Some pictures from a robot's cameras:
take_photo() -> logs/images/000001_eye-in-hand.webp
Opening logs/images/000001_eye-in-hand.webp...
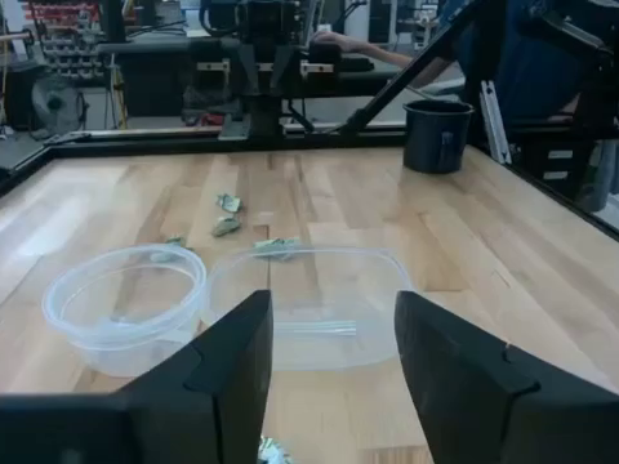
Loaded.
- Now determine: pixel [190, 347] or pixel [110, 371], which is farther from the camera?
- pixel [110, 371]
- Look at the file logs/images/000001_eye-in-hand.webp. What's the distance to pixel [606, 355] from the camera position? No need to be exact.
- Around 34 cm.
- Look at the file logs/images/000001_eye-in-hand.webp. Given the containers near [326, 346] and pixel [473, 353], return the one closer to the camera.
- Pixel [473, 353], by the look of it.
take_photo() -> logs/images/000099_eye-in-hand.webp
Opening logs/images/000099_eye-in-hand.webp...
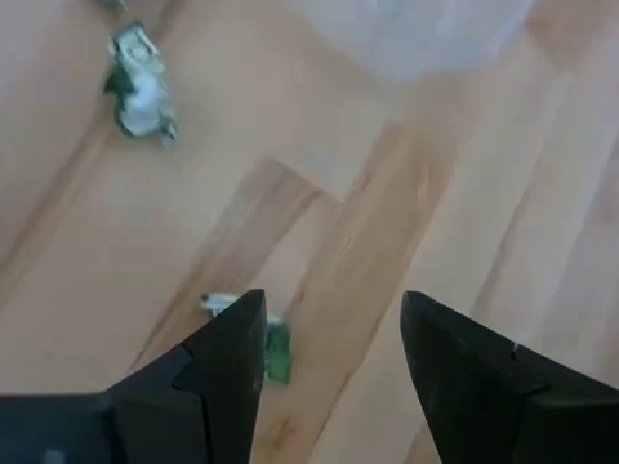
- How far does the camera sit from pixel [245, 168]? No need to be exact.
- Pixel [245, 168] sits about 22 cm away.
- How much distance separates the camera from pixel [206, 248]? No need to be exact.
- Its depth is about 22 cm.
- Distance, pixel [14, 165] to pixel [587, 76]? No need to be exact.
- ~38 cm
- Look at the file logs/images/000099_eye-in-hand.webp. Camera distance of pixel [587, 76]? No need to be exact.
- I'd say 32 cm.
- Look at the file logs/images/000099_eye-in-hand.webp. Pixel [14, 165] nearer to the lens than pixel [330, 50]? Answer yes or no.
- Yes
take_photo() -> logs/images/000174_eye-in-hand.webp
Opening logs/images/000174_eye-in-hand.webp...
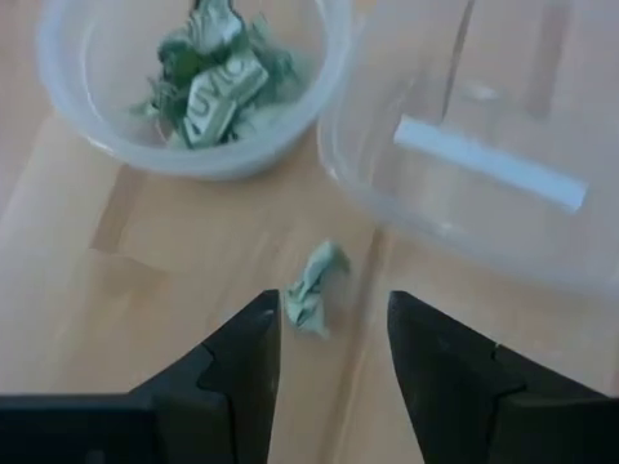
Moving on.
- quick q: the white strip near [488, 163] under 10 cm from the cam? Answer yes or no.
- No
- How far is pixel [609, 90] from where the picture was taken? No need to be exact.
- About 23 cm from the camera.
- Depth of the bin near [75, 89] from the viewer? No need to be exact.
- The bin near [75, 89] sits about 18 cm away.
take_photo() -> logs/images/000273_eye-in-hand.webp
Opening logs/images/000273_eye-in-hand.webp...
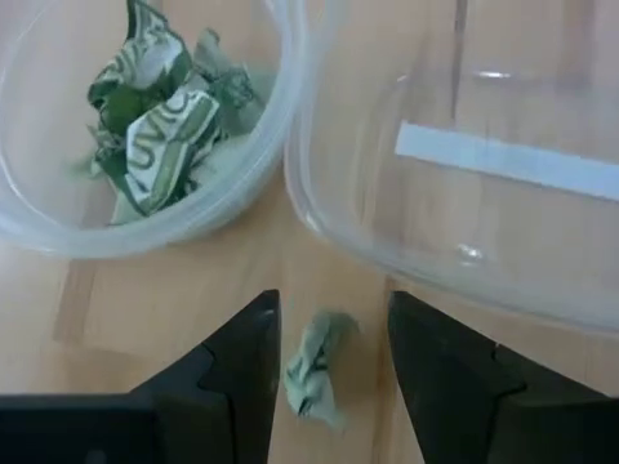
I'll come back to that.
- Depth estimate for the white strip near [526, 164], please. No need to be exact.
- 18 cm.
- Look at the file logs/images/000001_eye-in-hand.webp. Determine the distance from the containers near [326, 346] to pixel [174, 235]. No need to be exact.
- Approximately 26 cm.
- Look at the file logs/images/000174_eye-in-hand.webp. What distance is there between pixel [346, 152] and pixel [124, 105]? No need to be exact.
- Estimated: 11 cm.
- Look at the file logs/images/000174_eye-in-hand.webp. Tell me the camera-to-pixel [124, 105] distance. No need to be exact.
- I'd estimate 18 cm.
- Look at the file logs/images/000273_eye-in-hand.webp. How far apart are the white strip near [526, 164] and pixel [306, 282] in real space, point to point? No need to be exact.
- Roughly 11 cm.
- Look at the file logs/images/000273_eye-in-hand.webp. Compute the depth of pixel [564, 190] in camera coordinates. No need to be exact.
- About 17 cm.
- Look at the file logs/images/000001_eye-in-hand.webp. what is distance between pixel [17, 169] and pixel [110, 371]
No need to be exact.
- It comes to 55 cm.
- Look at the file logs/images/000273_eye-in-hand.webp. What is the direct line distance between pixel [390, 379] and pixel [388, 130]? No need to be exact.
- roughly 11 cm
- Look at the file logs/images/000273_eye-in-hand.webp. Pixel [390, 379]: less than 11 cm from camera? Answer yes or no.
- No
